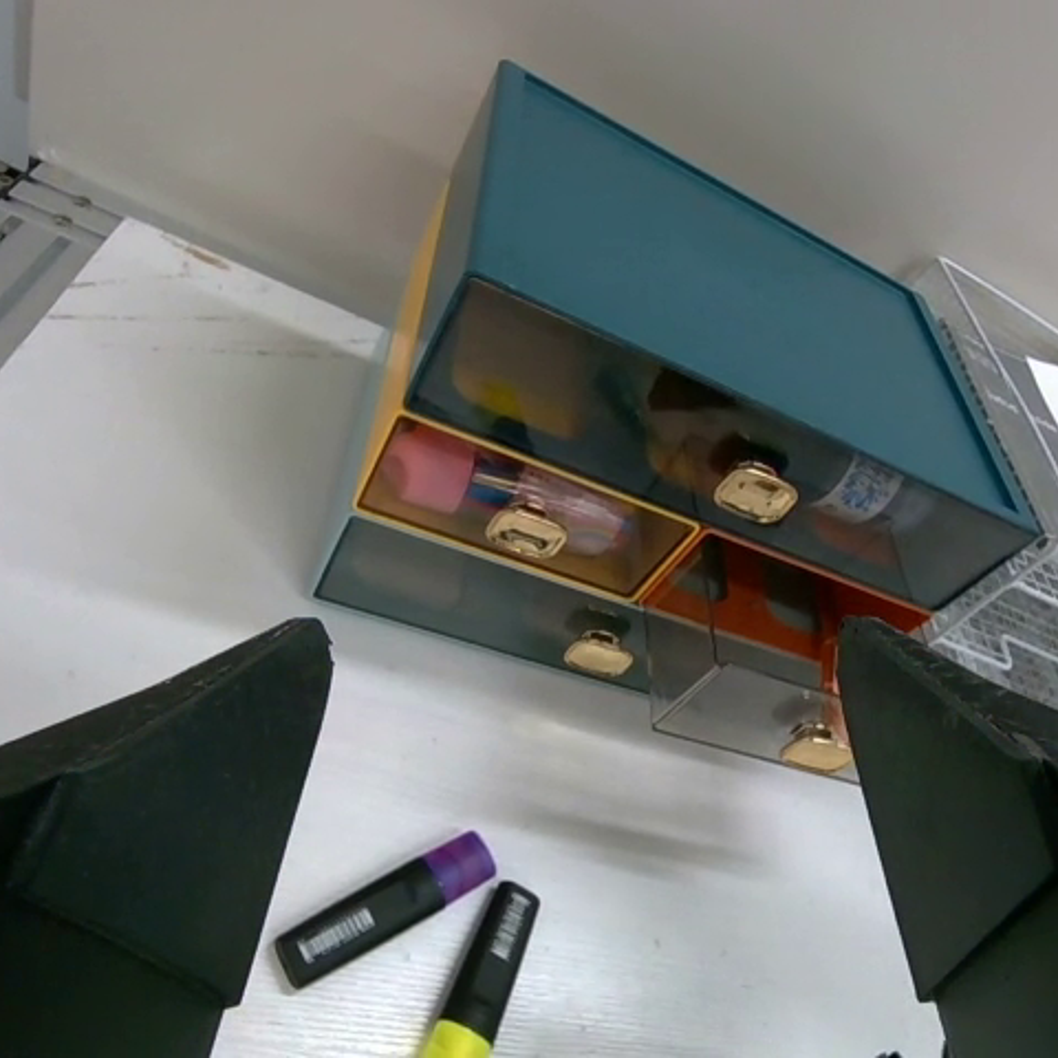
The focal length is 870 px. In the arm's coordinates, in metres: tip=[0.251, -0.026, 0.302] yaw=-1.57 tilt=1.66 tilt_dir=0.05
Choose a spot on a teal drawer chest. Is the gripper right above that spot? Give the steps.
Teal drawer chest: pixel (693, 265)
Going straight down, the gripper lands at: (226, 1056)
Error right in the picture: about 0.090 m
Error up in the picture: about 0.325 m
Picture right, in the arm's axes = (cos(yaw), sin(yaw)) = (cos(-1.57), sin(-1.57)) = (0.001, -1.000)
Picture up, in the arm's axes = (-sin(yaw), cos(yaw)) = (1.000, 0.001)
Move = error right * picture right + error up * picture up = 0.090 * (0.001, -1.000) + 0.325 * (1.000, 0.001) = (0.325, -0.090) m
Goal = tip + move = (0.251, -0.026) + (0.325, -0.090) = (0.576, -0.116) m
Length of the move = sqrt(0.325^2 + (-0.090)^2) = 0.337 m
Lined up (within 0.02 m)? 0.337 >= 0.02, so no
